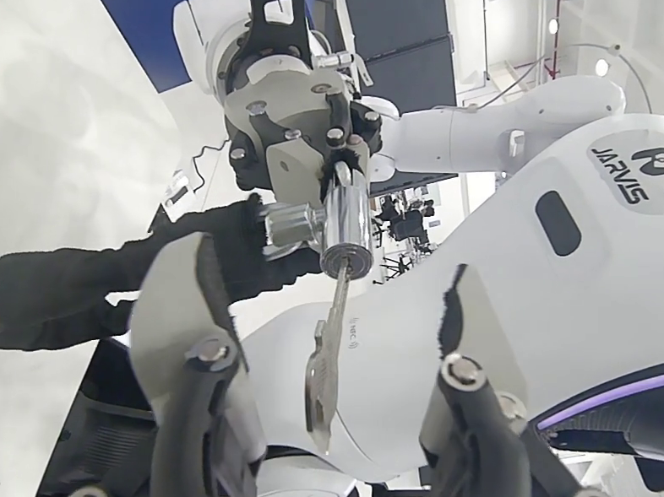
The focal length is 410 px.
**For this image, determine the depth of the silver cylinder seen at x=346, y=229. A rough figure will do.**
around 14 centimetres

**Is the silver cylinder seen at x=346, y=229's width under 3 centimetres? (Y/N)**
Y

